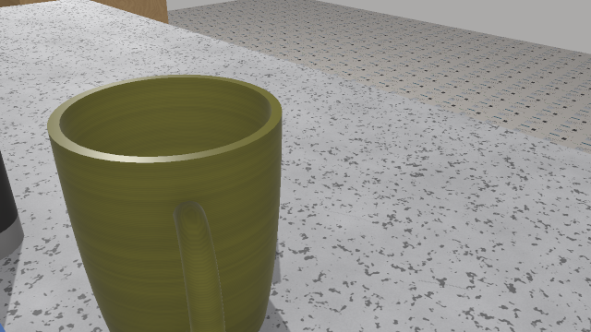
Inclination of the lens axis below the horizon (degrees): 28
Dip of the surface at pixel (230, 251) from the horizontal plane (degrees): 88
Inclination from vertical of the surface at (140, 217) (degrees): 1
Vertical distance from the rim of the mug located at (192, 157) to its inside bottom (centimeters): 9
